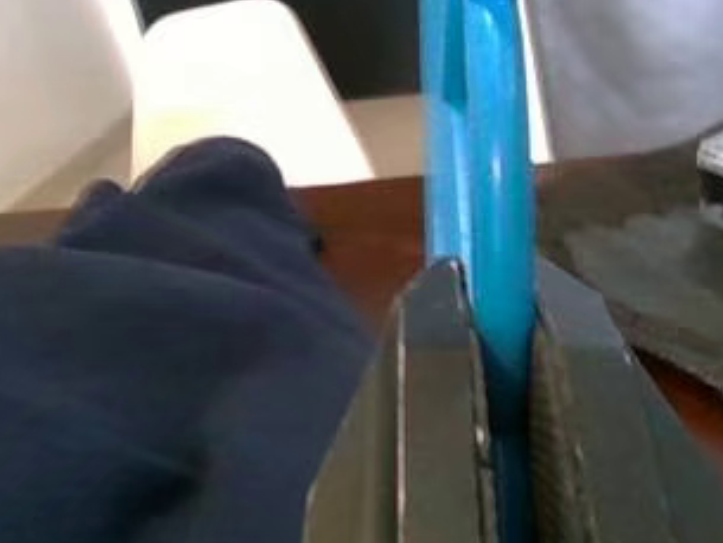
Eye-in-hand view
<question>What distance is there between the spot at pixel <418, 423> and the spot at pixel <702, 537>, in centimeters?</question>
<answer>2</answer>
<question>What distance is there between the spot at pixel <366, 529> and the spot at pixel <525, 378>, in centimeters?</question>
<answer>2</answer>
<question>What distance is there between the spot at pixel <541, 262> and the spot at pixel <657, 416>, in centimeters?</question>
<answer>2</answer>
